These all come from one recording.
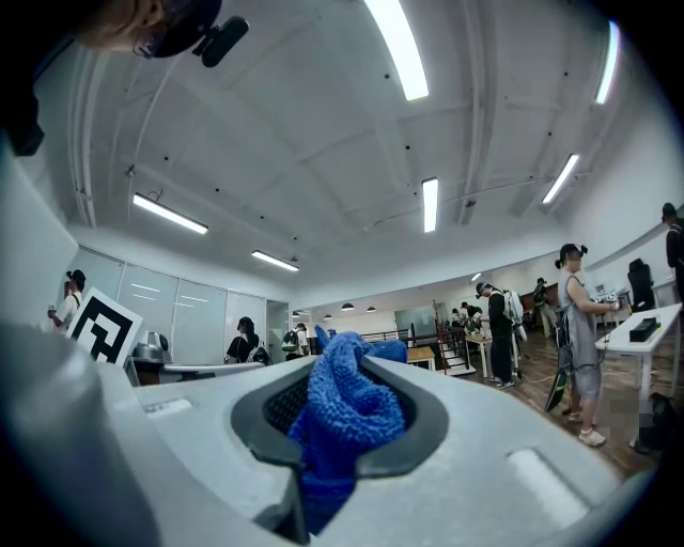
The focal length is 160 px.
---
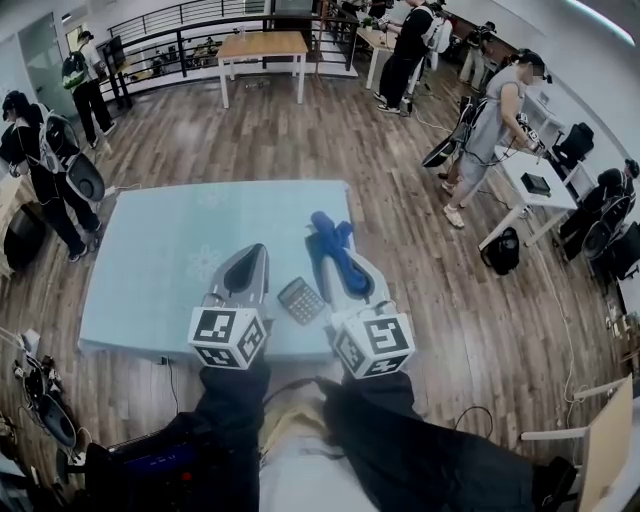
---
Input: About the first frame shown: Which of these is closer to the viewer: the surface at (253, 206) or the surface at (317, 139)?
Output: In the depth comparison of the surface at (253, 206) and the surface at (317, 139), the closer one is the surface at (317, 139).
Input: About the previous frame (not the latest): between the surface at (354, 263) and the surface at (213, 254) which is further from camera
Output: Of the surface at (354, 263) and the surface at (213, 254), the camera is farther from the surface at (354, 263).
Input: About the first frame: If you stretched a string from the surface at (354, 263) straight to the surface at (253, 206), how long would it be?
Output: The distance separating the surface at (354, 263) and the surface at (253, 206) is roughly 2.85 meters.
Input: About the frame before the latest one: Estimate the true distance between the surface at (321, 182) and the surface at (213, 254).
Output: The surface at (321, 182) and the surface at (213, 254) are 2.88 meters apart.
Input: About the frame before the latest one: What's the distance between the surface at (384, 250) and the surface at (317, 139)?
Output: The direct distance between the surface at (384, 250) and the surface at (317, 139) works out to 3.02 meters.
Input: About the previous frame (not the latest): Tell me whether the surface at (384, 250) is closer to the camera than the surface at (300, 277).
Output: Yep.
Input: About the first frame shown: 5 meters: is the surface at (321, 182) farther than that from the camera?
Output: Nope.
